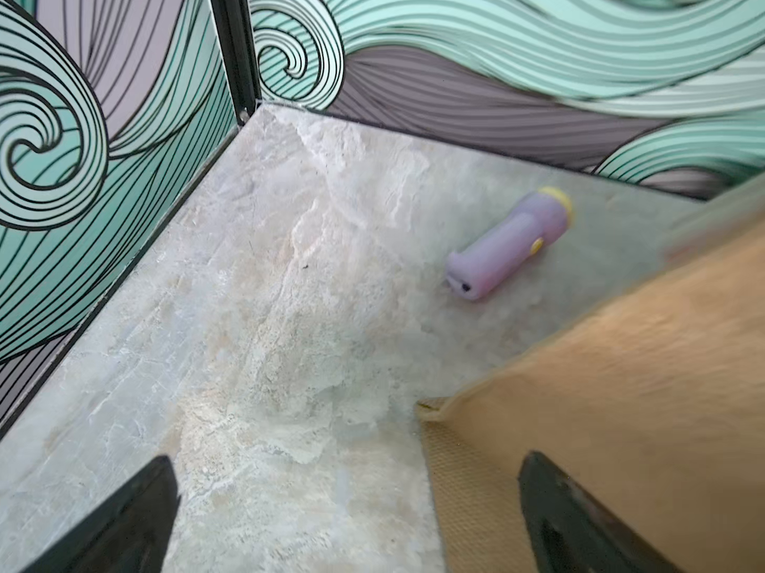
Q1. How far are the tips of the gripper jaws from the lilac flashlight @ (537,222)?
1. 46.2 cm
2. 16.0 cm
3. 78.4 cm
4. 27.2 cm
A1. 4

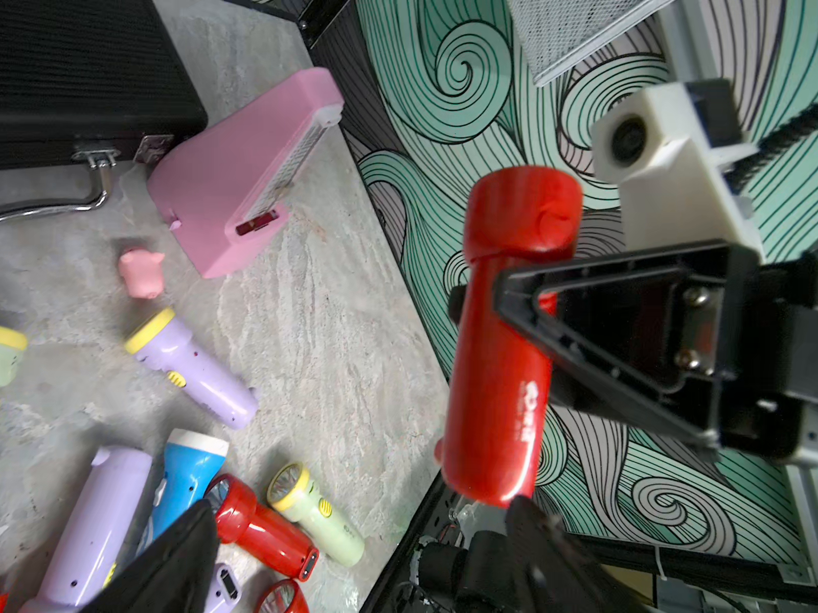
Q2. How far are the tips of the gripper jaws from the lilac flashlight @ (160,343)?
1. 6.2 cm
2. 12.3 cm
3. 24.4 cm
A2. 3

